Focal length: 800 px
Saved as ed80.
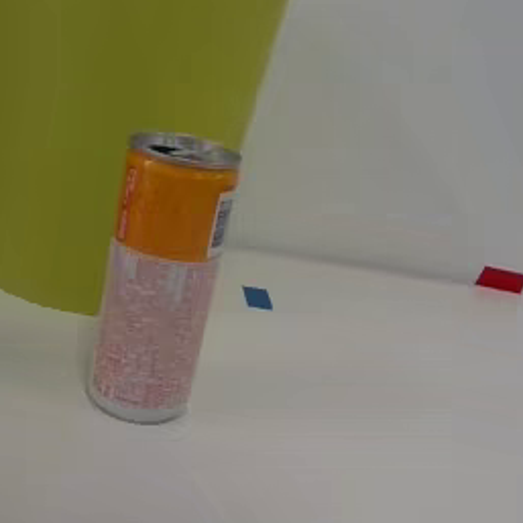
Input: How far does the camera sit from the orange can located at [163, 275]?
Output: The camera is 357 mm from the orange can located at [163, 275].
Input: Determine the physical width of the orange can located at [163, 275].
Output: 51 mm, roughly.
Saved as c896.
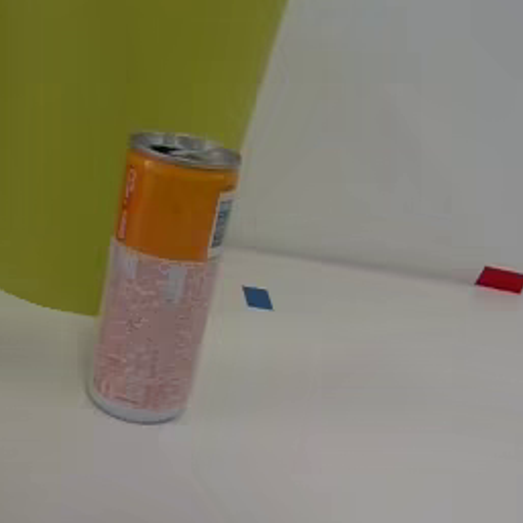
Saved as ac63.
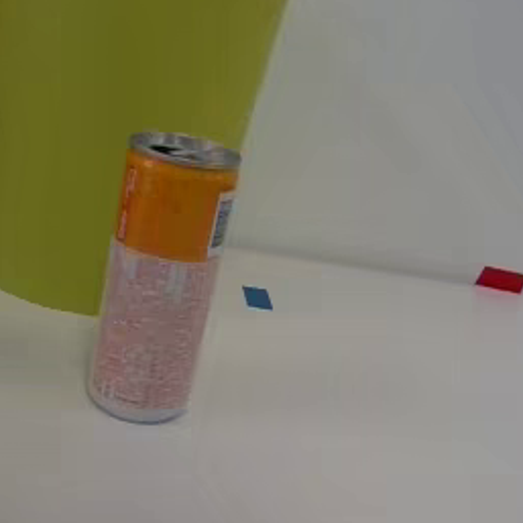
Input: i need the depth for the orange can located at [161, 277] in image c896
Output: That's 358 mm.
